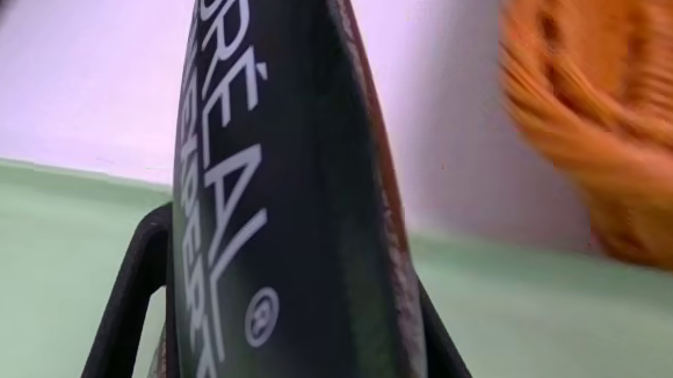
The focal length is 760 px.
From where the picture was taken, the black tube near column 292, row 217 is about 61 mm away.
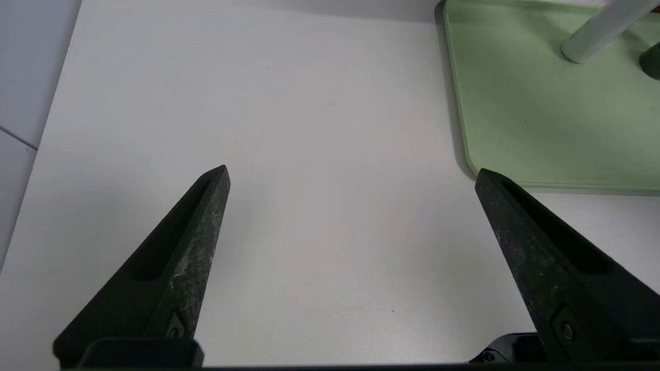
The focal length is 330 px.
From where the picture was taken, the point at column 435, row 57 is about 405 mm away.
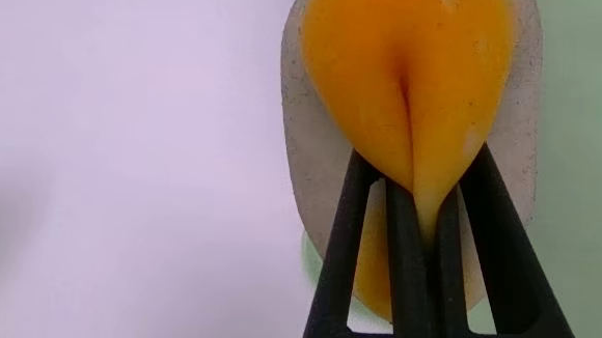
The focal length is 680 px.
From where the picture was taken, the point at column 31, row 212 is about 491 mm away.
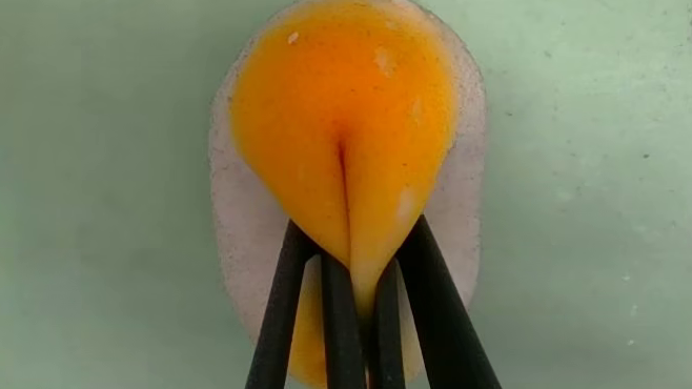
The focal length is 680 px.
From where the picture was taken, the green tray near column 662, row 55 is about 142 mm away.
